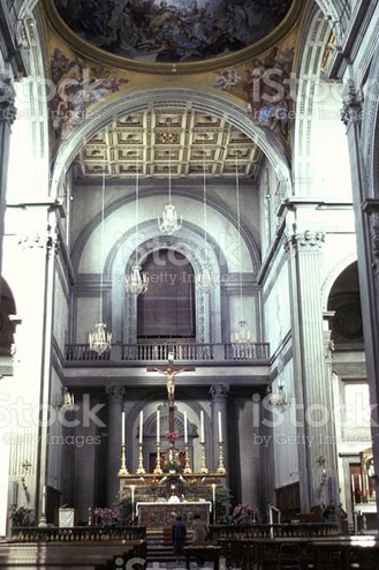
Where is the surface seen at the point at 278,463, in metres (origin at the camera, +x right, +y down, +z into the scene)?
(2.56, 5.13, 23.77)

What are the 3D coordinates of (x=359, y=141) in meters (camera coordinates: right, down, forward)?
(2.89, -2.43, 13.80)

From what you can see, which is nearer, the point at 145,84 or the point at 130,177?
the point at 145,84

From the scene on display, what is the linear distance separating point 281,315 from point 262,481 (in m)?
5.60

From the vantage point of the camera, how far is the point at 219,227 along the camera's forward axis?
27730 mm

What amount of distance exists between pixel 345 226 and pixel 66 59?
8.22m

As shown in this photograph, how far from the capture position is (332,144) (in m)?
21.0

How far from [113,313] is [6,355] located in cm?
369

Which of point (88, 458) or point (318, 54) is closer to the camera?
point (318, 54)

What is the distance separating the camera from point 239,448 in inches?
1006

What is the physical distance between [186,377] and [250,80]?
942 centimetres

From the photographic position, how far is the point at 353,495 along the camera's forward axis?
23.8 m

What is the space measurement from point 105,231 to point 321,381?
10.8 meters

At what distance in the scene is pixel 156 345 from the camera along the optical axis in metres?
26.1

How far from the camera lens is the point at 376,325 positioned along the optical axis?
42.1 ft

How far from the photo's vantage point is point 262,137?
69.0ft

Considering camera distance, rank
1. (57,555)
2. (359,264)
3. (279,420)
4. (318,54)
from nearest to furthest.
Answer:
(57,555), (359,264), (318,54), (279,420)

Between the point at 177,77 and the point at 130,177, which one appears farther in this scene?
the point at 130,177

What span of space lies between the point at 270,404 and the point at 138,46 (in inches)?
448

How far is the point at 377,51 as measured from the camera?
12784mm

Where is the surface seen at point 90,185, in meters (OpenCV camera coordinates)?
(-3.37, -3.39, 27.62)

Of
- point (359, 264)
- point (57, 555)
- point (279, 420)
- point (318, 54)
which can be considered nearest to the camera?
point (57, 555)

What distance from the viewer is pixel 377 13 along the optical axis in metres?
12.7
